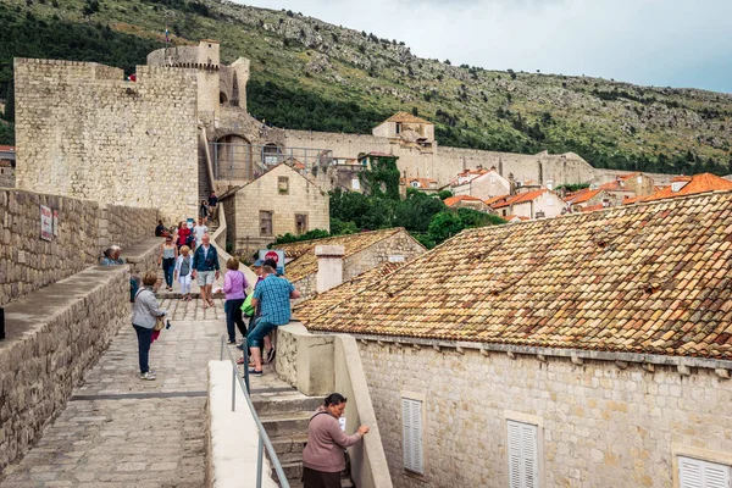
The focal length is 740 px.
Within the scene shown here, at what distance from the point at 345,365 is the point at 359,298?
27.9 feet

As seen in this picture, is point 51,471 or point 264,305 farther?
point 264,305

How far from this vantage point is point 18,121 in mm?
25828

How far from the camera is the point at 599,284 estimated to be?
39.9 feet

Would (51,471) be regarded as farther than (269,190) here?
No

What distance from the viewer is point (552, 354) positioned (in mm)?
10820

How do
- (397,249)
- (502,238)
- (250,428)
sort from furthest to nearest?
(397,249) > (502,238) > (250,428)

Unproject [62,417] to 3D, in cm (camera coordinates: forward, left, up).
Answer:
(736, 300, -172)

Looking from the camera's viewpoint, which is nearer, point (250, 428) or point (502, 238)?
point (250, 428)

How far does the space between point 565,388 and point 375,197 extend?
142 ft

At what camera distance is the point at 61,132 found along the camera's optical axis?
86.1 ft

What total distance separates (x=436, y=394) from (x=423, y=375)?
1.57 ft

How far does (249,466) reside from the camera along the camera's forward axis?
4.72 metres

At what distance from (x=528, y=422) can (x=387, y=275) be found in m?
7.03

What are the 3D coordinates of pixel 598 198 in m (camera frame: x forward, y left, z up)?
(67.62, -21.13, 4.16)

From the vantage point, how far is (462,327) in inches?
508

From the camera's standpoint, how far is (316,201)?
117 ft

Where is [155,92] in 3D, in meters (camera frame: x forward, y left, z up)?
(26.89, 7.61, 5.49)

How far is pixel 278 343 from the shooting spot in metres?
9.80

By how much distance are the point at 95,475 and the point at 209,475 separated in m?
1.31

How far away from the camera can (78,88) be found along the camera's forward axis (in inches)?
1037

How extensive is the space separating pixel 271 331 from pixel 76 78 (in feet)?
65.7

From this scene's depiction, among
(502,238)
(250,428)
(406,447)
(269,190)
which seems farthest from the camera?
(269,190)
